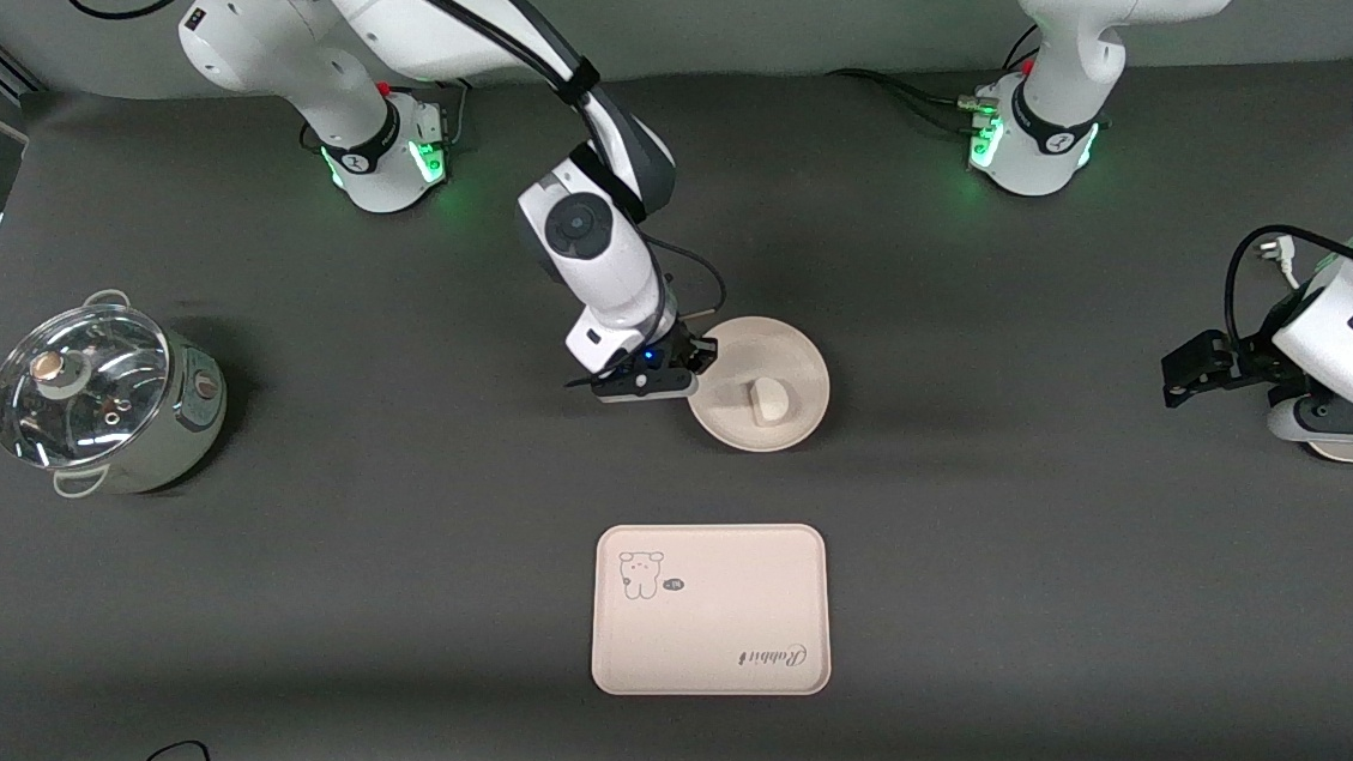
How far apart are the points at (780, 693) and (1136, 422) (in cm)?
62.1
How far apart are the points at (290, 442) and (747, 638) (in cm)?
71.2
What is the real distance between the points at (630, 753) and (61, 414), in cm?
93.7
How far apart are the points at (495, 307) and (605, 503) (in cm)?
36.1
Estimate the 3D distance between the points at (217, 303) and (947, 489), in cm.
113.8
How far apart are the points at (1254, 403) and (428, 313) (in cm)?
120.2
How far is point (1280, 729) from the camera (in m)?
0.942
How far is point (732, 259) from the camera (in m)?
1.203
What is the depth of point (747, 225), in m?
1.218
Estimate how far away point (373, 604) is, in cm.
104.6
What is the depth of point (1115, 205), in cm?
121.7
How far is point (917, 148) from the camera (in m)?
1.267
